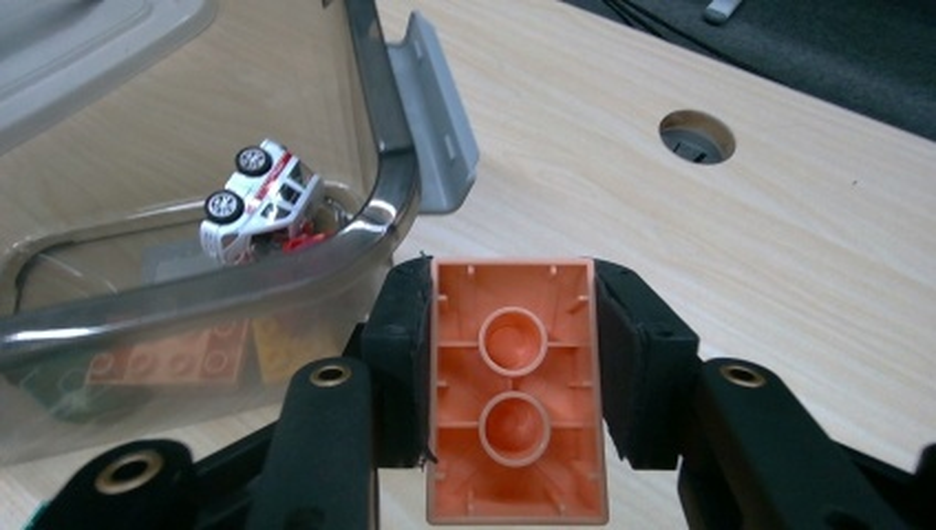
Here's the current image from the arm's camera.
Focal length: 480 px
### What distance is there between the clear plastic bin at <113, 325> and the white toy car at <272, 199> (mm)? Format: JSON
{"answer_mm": 134}

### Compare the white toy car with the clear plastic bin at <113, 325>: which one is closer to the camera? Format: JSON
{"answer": "clear plastic bin"}

